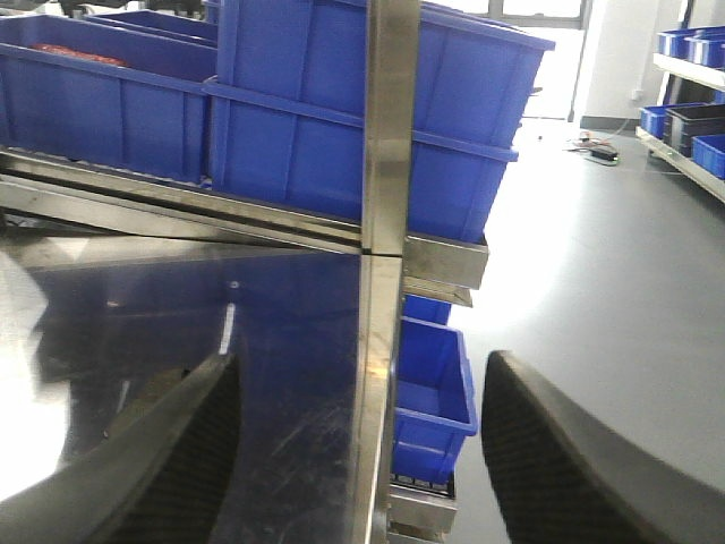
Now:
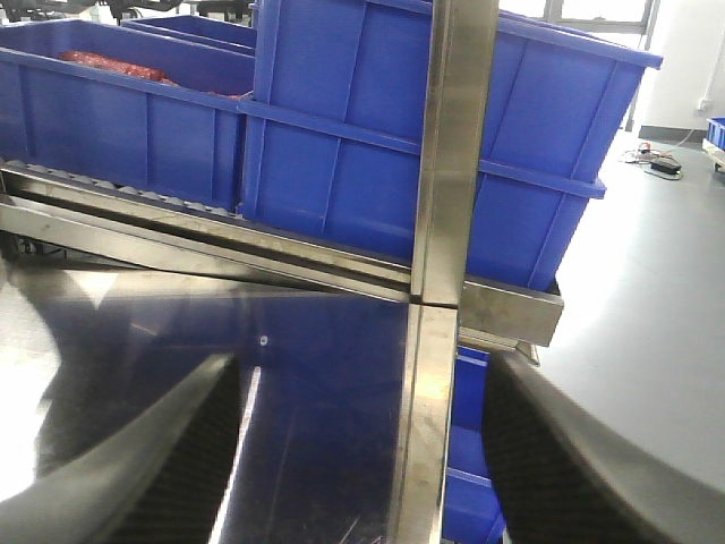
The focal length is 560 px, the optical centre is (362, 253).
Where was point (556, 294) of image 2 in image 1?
[484, 244]
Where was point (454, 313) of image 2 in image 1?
[399, 260]
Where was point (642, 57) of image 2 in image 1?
[541, 41]
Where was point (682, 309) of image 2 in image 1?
[616, 280]
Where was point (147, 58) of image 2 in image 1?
[112, 49]
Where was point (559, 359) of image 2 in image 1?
[505, 328]
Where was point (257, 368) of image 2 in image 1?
[231, 304]
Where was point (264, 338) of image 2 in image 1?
[235, 283]
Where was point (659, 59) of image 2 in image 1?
[553, 43]
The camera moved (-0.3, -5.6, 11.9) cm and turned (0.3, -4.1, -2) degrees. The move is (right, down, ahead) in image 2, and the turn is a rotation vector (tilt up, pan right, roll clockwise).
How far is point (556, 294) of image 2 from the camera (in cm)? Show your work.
Same point in image 1: (484, 244)
Lens distortion: small
Corrected for the turn = (484, 244) rotated by (-0.3, 4.1, 2) degrees = (527, 252)
Disparity in y = 252 − 294 = -42 px
Pixels from centre = 252 − 253 = -1 px
Depth = (focal length × move down − pixels from centre × move ahead) ÷ disparity = (560 × (-5.6) − (-1) × 11.9) ÷ (-42) = (-3136 − (-11.9)) ÷ (-42) = -3124.1 ÷ (-42) = 74.4 cm
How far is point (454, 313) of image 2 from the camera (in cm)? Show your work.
Same point in image 1: (399, 260)
Lens distortion: small
Corrected for the turn = (399, 260) rotated by (-0.3, 4.1, 2) degrees = (439, 265)
Disparity in y = 265 − 313 = -48 px
Pixels from centre = 265 − 253 = 12 px
Depth = (focal length × move down − pixels from centre × move ahead) ÷ disparity = (560 × (-5.6) − 12 × 11.9) ÷ (-48) = (-3136 − 142.8) ÷ (-48) = -3278.8 ÷ (-48) = 68.3 cm
